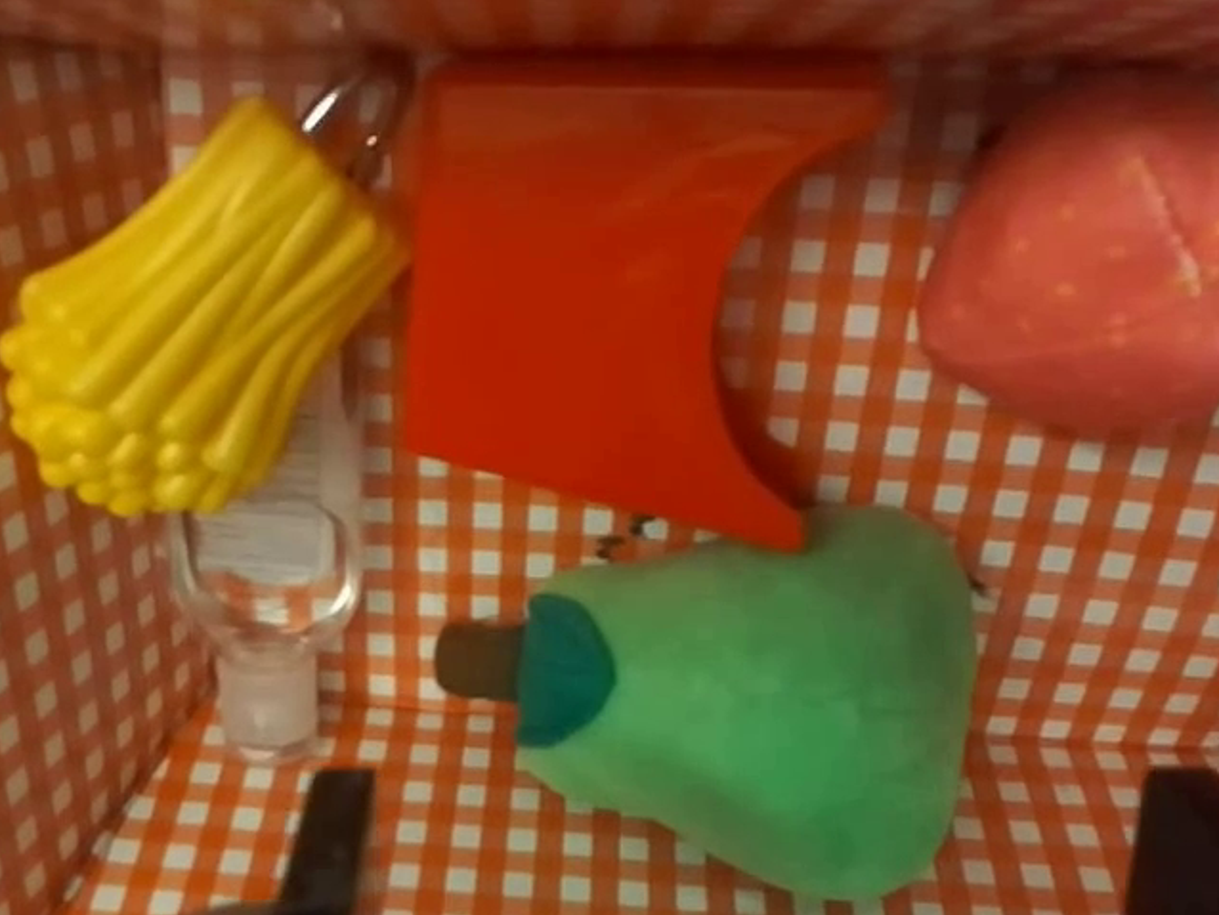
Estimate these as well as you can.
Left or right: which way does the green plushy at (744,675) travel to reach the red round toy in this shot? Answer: right
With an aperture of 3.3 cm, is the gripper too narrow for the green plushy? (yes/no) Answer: yes
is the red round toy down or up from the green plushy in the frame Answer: up
